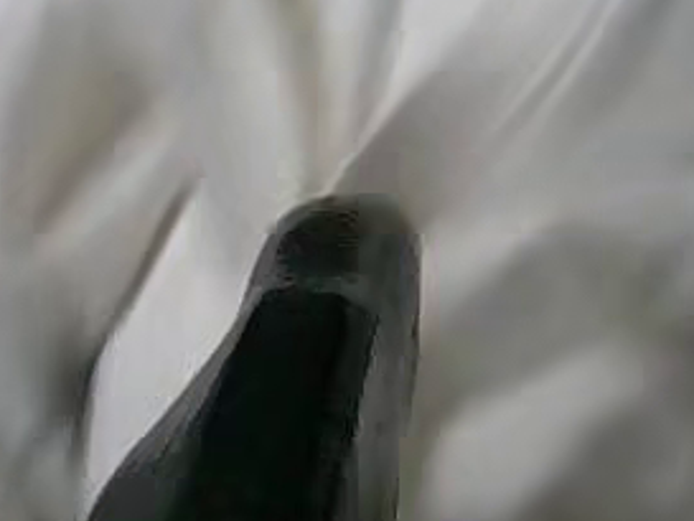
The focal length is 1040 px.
**Report the depth value at the spot at pixel (293, 359).
A: 0.116 m B: 0.072 m**
B

**Find the distance between the spot at pixel (1, 59) and the camera.
A: 0.224 m B: 0.146 m**
A

**Which is farther away in this picture, the spot at pixel (260, 298) or the spot at pixel (34, 176)?
A: the spot at pixel (34, 176) B: the spot at pixel (260, 298)**
A

**Do you think the spot at pixel (232, 385) or the spot at pixel (95, 3) is closer to the camera?
A: the spot at pixel (95, 3) B: the spot at pixel (232, 385)**
B

**What distance separates the spot at pixel (62, 311) from the camera?
A: 0.232 m B: 0.140 m**
A

